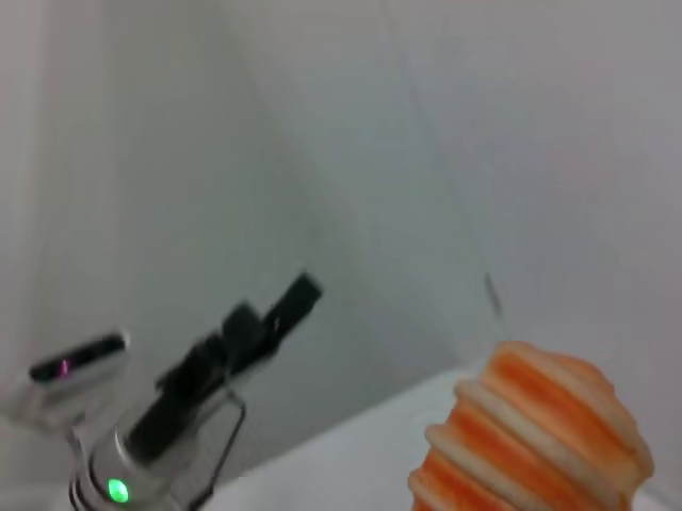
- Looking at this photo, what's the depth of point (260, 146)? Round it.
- 87 cm
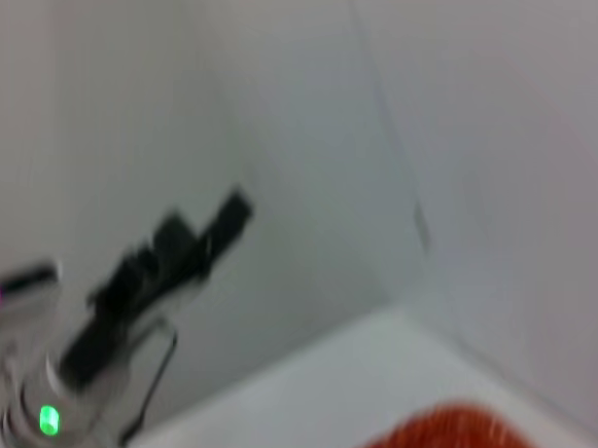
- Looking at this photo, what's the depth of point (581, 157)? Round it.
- 45 cm
